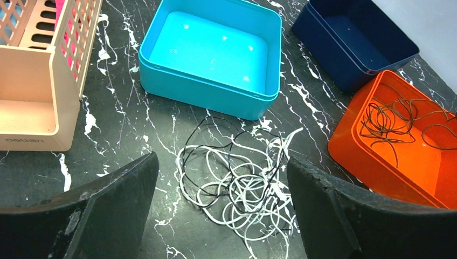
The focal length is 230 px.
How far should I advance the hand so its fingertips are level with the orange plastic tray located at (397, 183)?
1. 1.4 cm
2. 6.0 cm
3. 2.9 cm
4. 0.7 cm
2
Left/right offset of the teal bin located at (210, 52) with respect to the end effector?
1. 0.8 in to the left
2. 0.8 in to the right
1
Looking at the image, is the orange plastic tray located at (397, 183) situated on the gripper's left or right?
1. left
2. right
2
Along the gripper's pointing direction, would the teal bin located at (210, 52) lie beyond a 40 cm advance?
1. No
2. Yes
1
